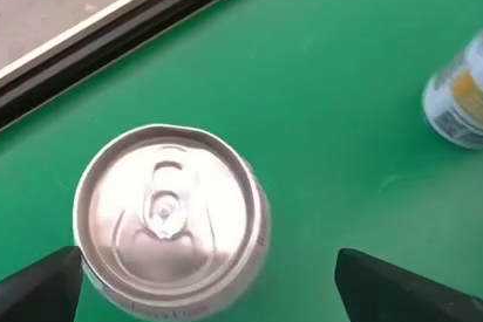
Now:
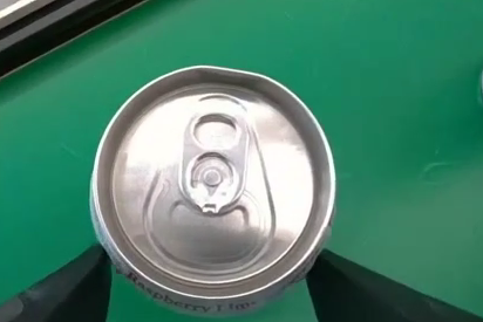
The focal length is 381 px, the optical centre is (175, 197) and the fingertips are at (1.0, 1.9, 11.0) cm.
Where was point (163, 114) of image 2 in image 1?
[128, 162]
